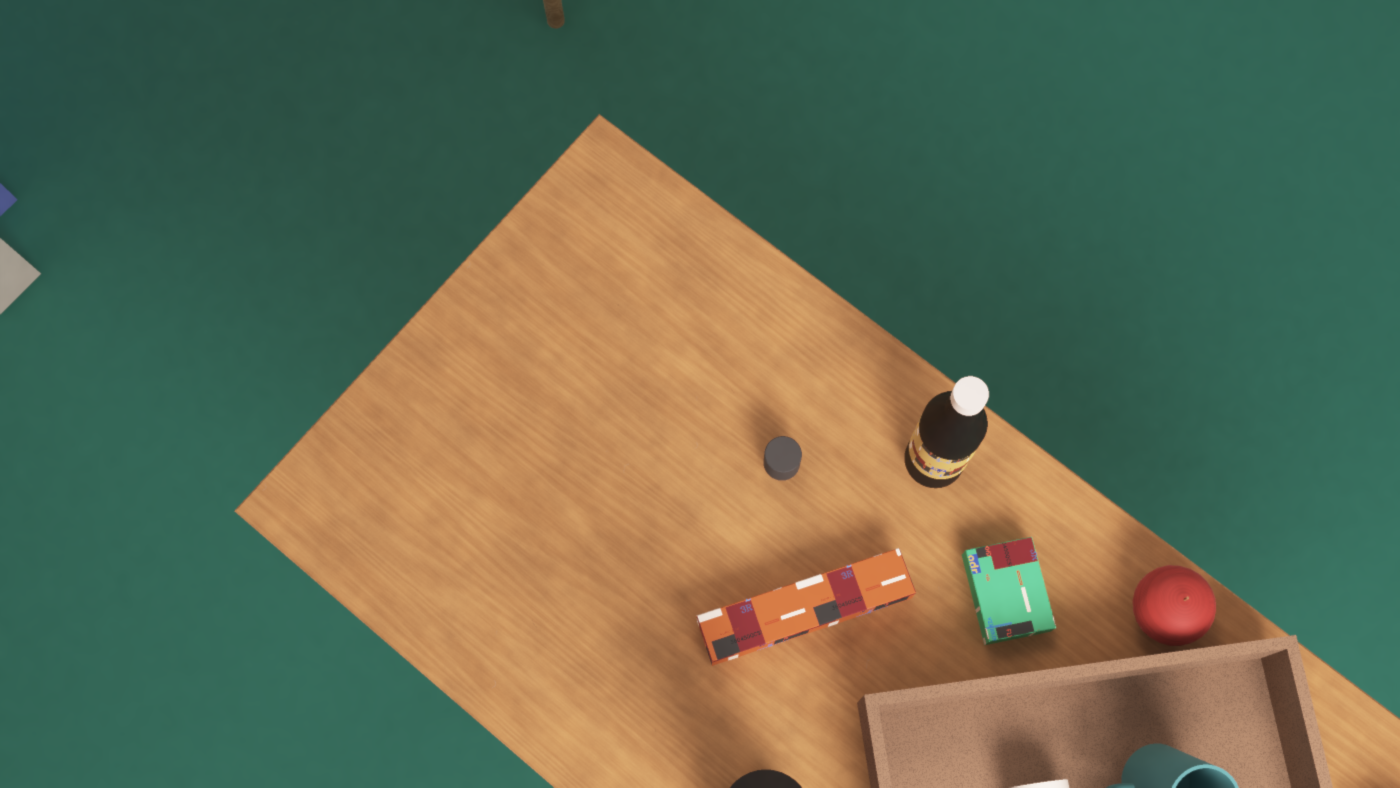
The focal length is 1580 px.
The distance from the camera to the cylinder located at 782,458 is 1.5 m.
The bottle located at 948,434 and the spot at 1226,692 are 0.4 m apart.
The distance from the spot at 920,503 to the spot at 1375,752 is 0.5 m.
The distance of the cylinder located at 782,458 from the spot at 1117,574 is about 0.3 m.
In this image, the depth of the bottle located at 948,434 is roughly 1.4 m.
